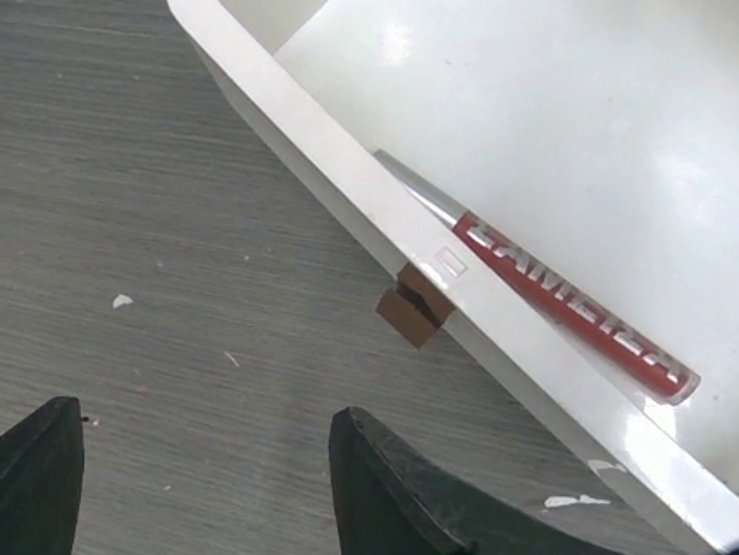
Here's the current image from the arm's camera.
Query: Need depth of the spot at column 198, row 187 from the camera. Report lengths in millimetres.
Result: It's about 375 millimetres away.
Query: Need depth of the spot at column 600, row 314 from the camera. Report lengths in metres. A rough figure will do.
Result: 0.26 metres.
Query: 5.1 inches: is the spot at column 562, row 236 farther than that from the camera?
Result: yep
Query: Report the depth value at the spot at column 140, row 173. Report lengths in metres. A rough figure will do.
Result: The camera is 0.38 metres from the spot at column 140, row 173.
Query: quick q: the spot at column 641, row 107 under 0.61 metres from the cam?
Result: yep
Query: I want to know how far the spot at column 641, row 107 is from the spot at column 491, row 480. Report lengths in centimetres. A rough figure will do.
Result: 17 centimetres
